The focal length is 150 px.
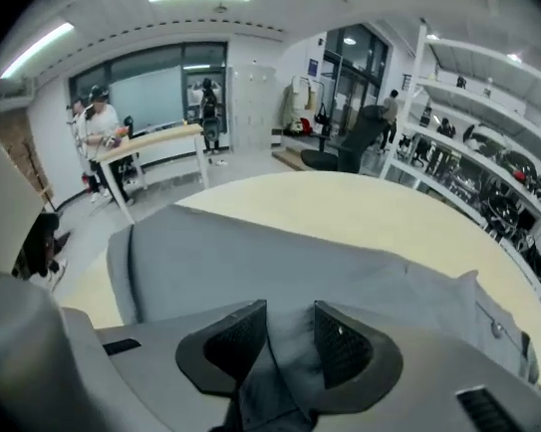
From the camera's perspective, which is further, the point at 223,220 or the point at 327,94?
the point at 327,94

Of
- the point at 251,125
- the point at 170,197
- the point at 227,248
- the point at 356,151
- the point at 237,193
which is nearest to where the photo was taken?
the point at 227,248

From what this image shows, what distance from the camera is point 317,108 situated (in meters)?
3.607

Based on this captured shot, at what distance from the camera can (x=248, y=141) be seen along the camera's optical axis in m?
3.236

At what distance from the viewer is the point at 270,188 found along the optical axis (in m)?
0.273

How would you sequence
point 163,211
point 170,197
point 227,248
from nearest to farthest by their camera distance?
point 227,248, point 163,211, point 170,197

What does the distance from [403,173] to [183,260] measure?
2.183 metres

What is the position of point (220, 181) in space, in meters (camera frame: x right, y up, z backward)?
(-0.728, 0.504, -2.167)

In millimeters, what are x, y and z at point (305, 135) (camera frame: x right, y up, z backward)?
(877, 2149, -3716)

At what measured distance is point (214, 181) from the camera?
215.9cm

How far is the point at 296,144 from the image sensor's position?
317.8 centimetres

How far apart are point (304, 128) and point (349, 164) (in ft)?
9.941

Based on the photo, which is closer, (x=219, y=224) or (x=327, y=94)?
(x=219, y=224)

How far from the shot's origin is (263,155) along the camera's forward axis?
3079 millimetres

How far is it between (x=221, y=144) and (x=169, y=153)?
1165mm

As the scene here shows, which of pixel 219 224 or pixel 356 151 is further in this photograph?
pixel 356 151

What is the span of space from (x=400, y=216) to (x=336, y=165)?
130.4 centimetres

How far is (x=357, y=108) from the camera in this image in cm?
431.9

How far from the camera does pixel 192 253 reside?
13.4 cm

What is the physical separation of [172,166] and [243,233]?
3.373 m

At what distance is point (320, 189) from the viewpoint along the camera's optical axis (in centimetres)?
27.8

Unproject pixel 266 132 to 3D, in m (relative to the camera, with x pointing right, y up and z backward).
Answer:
(-0.122, 1.910, -3.277)

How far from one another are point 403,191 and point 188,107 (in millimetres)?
4049
